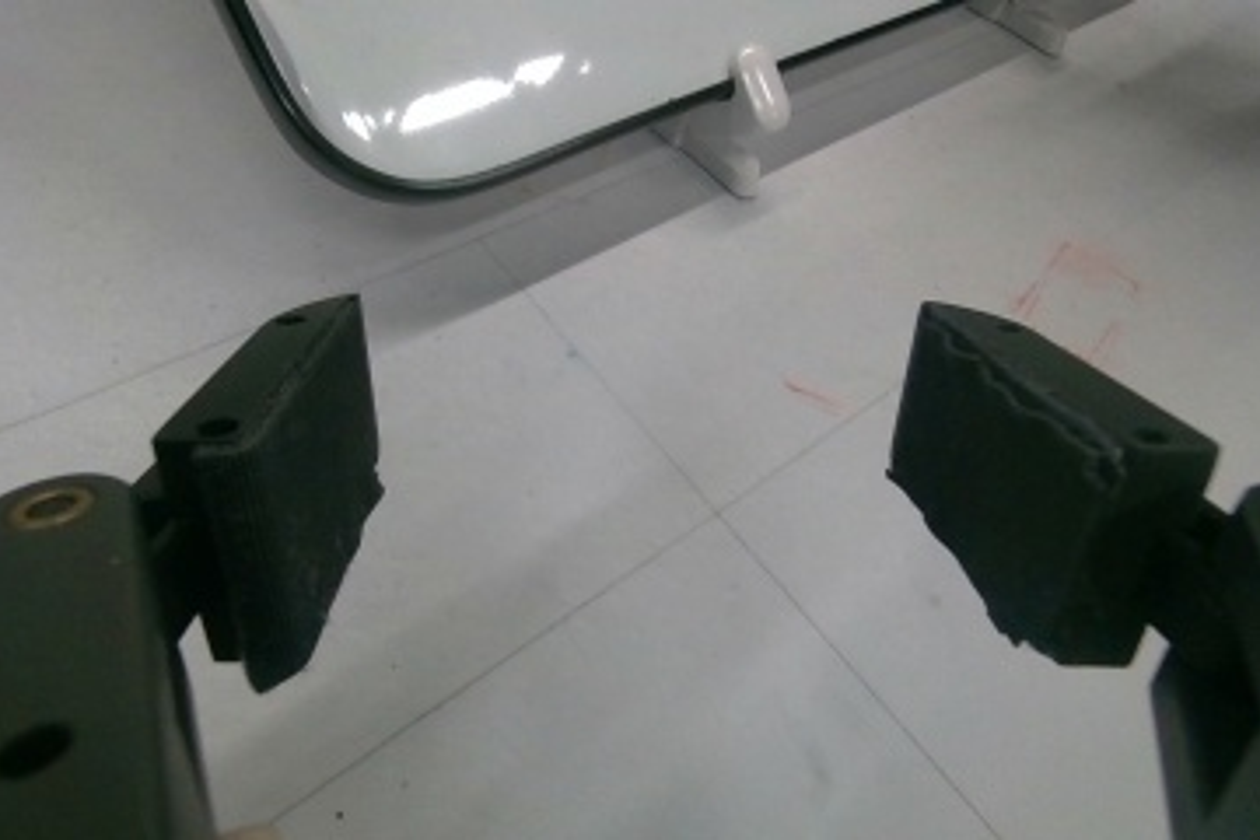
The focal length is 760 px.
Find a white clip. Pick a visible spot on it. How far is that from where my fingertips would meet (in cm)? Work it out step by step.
Where the fingertips would meet: at (625, 387), depth: about 10.8 cm
White clip: at (719, 131), depth: about 20.9 cm
Forward = object depth - fingertip depth = 20.9 - 10.8 = 10.1 cm
Right of the fingertips: about 3.0 cm
Down from the fingertips: about -7.5 cm
Distance = sqrt(forward^2 + right^2 + down^2) = sqrt(10.1^2 + 3.0^2 + (-7.5)^2) = 12.9 cm
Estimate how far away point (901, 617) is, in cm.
15.3
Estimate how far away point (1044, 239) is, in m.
0.23
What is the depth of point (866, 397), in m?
0.18
